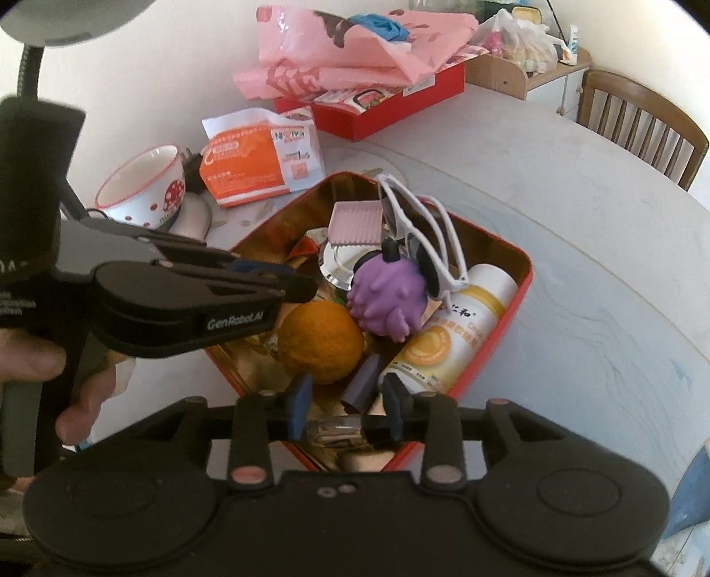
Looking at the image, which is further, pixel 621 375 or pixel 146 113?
pixel 146 113

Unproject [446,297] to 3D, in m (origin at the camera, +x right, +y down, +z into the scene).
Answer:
(0.058, -0.003, 0.189)

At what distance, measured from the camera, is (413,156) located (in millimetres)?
380

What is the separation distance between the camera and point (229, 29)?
0.392 metres

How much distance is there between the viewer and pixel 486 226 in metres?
0.296

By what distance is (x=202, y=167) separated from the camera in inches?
12.21

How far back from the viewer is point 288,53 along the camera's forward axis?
331 millimetres

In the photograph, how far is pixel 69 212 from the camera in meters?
0.260

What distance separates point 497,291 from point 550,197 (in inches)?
8.24

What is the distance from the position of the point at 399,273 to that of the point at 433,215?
0.054m

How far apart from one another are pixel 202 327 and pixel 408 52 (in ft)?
1.287

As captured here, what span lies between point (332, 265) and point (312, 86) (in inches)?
8.95

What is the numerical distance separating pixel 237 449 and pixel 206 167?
0.329 metres

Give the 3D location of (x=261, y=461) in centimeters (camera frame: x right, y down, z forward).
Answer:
(-1.8, 3.2, 6.0)

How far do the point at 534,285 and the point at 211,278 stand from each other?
0.811 feet

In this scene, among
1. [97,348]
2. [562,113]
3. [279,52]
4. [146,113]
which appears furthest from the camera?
[562,113]

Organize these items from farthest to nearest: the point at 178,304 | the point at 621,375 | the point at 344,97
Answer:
the point at 344,97 > the point at 621,375 > the point at 178,304

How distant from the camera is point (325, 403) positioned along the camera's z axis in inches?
8.73

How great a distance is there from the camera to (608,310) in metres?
0.223

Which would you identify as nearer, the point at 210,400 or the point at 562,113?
the point at 210,400

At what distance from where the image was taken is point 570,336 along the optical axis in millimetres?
219

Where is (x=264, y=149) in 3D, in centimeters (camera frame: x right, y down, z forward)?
(-8.9, -16.3, 31.7)

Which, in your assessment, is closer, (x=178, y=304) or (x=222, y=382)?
(x=178, y=304)
